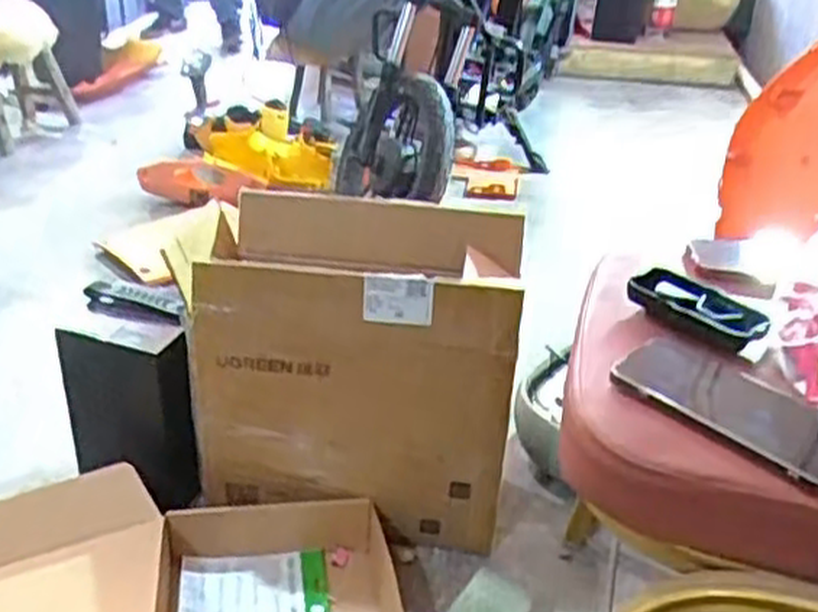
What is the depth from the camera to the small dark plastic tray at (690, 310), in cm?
74.0
